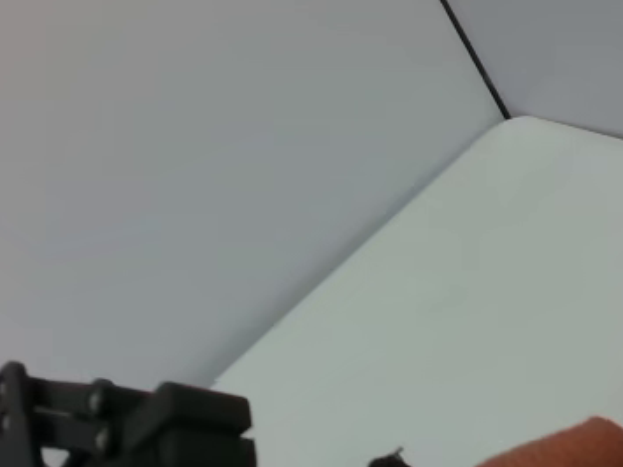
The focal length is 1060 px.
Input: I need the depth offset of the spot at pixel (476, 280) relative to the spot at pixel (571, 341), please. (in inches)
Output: 3.4
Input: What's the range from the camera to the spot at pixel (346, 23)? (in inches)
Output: 28.3
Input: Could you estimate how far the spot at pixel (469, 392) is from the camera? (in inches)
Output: 21.8
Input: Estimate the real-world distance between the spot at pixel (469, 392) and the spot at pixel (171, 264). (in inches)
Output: 9.6
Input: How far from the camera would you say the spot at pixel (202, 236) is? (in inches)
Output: 28.2
